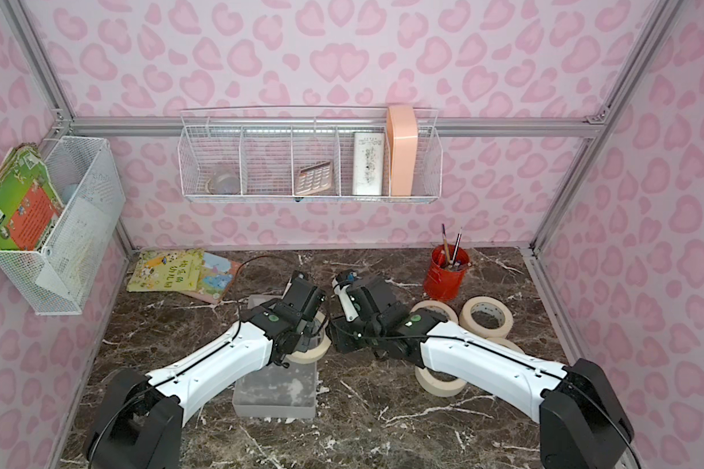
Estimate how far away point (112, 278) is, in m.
1.208
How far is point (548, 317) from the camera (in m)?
1.081
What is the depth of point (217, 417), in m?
0.919
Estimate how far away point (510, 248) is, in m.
1.236
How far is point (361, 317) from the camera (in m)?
0.708
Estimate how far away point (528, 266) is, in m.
1.203
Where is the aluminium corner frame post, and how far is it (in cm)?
(534, 252), 125.0 cm
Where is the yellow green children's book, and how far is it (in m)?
(181, 271), 1.180 m
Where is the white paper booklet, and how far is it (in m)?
(73, 274), 0.726 m
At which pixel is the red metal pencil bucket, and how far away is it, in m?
(445, 272), 1.036 m
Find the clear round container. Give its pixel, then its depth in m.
(223, 182), 0.944 m
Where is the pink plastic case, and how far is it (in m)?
(401, 121), 0.833 m
